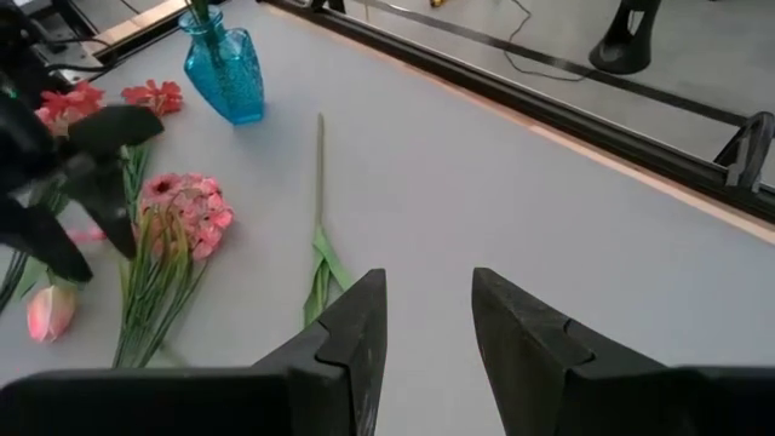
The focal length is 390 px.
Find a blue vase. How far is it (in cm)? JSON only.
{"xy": [222, 67], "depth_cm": 43.8}
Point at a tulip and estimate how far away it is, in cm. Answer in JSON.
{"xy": [52, 303], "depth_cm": 34.7}
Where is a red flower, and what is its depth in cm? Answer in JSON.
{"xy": [162, 98], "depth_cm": 52.9}
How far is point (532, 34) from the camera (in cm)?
229.6
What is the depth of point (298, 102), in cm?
52.2
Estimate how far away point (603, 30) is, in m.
2.21
